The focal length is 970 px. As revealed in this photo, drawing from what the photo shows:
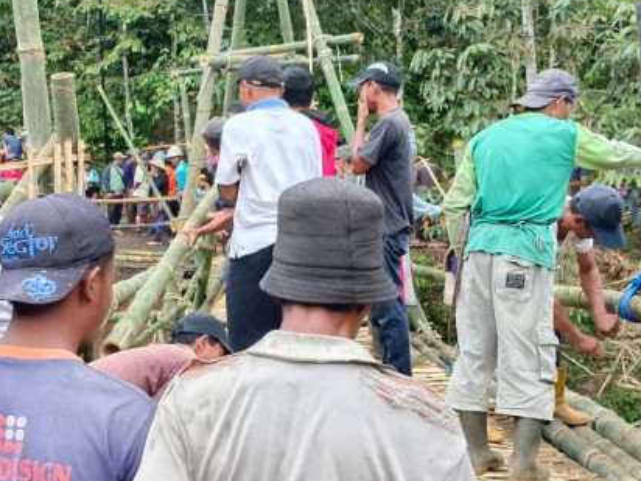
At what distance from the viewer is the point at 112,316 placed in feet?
18.3

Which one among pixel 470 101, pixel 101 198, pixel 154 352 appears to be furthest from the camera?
pixel 101 198

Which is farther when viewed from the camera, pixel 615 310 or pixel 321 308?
pixel 615 310

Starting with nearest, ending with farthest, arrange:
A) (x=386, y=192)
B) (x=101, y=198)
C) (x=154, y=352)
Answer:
(x=154, y=352) → (x=386, y=192) → (x=101, y=198)

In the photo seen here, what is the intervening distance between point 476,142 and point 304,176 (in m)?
0.81

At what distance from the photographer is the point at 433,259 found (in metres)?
14.0

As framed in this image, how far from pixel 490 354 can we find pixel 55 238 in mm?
3157

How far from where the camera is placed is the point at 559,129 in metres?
4.30

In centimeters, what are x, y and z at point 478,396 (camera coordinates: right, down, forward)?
(74, 73, 456)

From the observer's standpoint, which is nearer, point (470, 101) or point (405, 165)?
point (405, 165)

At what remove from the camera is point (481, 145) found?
4.46 metres

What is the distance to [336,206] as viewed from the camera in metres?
1.71

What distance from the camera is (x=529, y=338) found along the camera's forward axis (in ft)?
14.4

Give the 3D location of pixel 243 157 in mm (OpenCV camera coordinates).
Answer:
(-342, -364, 4328)

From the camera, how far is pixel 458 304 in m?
4.67

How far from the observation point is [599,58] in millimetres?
12110

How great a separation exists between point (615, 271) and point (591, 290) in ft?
22.4

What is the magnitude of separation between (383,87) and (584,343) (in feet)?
5.86

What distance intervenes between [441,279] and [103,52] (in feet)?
53.3

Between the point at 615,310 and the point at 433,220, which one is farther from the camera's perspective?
the point at 433,220

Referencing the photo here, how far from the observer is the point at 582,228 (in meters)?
5.20

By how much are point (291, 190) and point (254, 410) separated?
41 cm

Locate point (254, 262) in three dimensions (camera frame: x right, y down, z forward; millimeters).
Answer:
(-299, 99, 4398)
